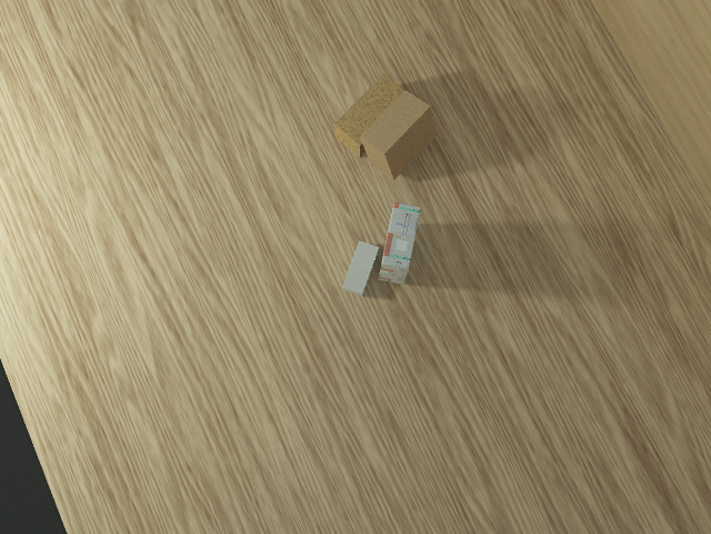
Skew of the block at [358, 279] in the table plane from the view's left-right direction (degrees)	71
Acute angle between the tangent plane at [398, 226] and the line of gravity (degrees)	90
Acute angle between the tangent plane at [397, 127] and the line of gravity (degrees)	71
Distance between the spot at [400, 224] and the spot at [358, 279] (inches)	5
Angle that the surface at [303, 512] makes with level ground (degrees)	0
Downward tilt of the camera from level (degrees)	79
